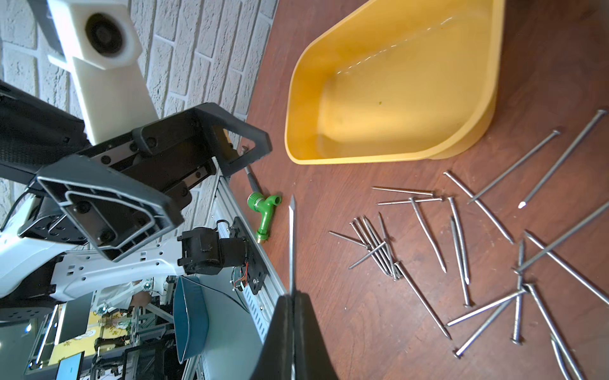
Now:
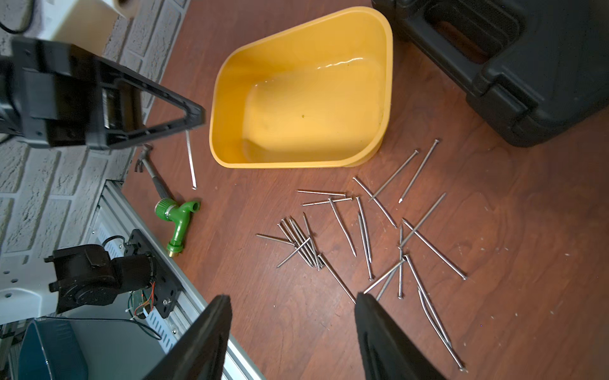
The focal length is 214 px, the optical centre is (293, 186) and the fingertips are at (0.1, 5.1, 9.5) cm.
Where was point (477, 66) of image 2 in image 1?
out of view
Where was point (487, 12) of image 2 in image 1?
out of view
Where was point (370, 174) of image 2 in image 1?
[471, 168]
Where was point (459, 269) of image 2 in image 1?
out of view
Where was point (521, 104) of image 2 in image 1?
out of view
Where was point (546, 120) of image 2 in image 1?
out of view
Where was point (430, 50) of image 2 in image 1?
out of view
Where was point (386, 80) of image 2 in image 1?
[492, 36]
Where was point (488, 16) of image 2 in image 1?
out of view
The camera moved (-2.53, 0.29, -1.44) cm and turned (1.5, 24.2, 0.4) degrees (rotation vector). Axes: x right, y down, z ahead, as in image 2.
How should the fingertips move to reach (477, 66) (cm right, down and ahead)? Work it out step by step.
In image 1: out of view, so can't triangulate
Depth ≈ 17.6 cm
Right of the camera ≈ 15.2 cm
Down from the camera ≈ -9.3 cm
From the fingertips = (right, down, depth) - fingertips = (15.2, -9.3, 17.6) - (0.1, 5.1, 9.5) = (15.1, -14.4, 8.1) cm
If I closed now, would that point be between the fingertips? no
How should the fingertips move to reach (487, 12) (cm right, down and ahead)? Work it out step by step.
In image 1: out of view, so can't triangulate
Depth ≈ 17.6 cm
Right of the camera ≈ 16.0 cm
Down from the camera ≈ -13.4 cm
From the fingertips = (right, down, depth) - fingertips = (16.0, -13.4, 17.6) - (0.1, 5.1, 9.5) = (15.9, -18.5, 8.1) cm
If I closed now, would that point be between the fingertips? no
